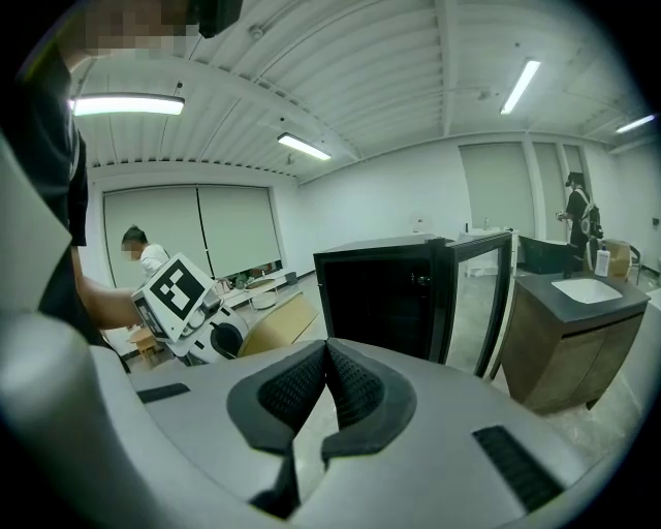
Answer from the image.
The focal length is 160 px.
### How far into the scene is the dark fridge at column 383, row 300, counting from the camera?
0.59 metres

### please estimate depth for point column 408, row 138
2.55 metres

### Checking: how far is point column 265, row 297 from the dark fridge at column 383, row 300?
2.64 metres

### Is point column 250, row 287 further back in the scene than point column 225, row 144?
yes

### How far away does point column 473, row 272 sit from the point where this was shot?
2.27 metres

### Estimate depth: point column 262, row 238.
3.59 metres

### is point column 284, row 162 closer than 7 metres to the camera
yes

